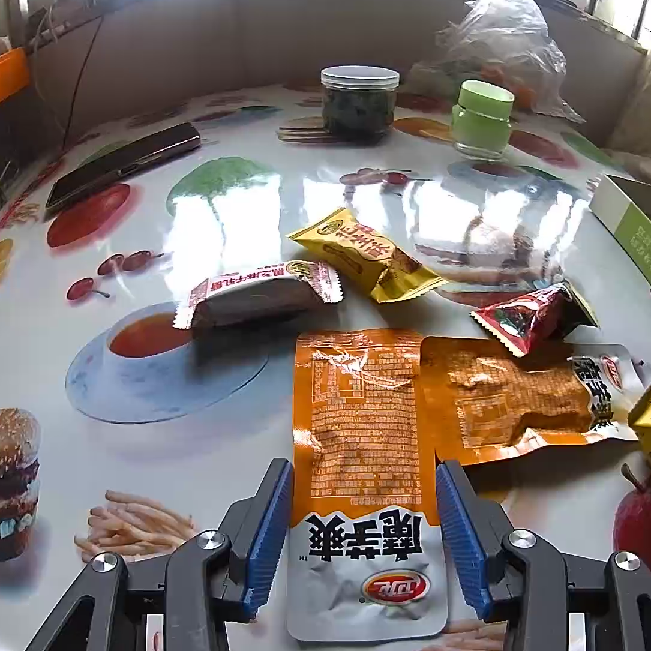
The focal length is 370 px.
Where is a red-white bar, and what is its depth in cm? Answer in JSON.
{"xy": [256, 283], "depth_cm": 15.0}
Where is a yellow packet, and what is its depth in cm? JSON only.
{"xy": [365, 255], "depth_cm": 16.3}
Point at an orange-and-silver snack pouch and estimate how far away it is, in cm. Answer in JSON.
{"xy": [365, 441], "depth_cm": 12.8}
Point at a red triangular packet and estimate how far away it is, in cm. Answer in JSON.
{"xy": [533, 318], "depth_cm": 14.8}
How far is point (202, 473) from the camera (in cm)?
12.7
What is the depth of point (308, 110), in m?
0.321
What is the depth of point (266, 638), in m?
0.098
